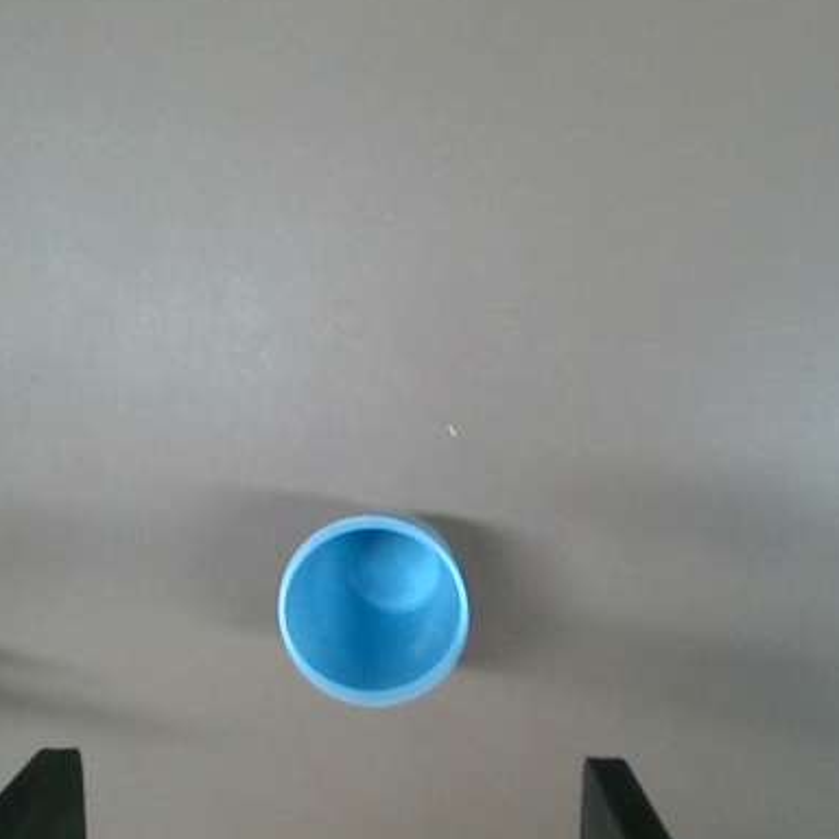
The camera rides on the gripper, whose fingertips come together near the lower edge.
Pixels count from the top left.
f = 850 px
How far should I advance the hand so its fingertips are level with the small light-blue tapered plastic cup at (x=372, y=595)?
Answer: 0.294 m.
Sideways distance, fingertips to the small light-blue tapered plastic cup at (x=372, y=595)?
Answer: Right by 0.002 m.
